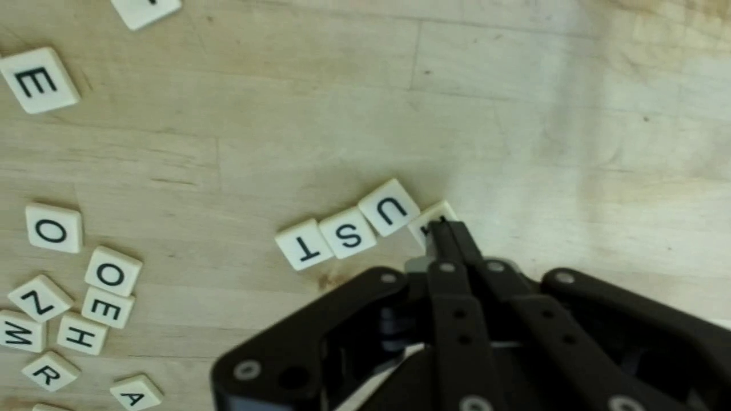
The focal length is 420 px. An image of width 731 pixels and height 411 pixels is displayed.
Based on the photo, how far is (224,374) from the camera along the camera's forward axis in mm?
83

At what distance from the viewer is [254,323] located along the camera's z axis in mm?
196

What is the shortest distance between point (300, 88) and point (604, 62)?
106 mm

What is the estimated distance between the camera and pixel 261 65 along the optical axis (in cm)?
14.3

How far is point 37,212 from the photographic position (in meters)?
0.16

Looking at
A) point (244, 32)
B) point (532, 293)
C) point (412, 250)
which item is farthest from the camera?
point (412, 250)

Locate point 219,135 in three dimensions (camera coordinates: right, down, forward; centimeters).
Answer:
(-5.5, -2.6, 15.4)

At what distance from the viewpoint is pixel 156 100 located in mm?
148

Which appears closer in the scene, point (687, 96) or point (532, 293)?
point (532, 293)

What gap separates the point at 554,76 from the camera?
147 mm

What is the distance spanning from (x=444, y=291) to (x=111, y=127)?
5.14 inches

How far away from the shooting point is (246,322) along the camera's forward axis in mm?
195

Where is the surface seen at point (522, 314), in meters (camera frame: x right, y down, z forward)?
(0.036, 0.025, 0.097)

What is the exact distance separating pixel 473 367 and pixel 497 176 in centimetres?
10.1

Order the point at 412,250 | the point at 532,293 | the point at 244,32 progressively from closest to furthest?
the point at 532,293
the point at 244,32
the point at 412,250

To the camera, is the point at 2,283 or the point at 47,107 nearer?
the point at 47,107

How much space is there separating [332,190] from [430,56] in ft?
0.20

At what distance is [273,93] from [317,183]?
1.46 inches

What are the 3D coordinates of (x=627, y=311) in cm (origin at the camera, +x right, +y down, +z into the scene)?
(6.5, 2.6, 10.5)

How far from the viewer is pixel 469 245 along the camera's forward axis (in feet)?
0.47

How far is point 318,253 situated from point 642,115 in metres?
0.13

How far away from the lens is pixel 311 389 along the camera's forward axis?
8.6 cm
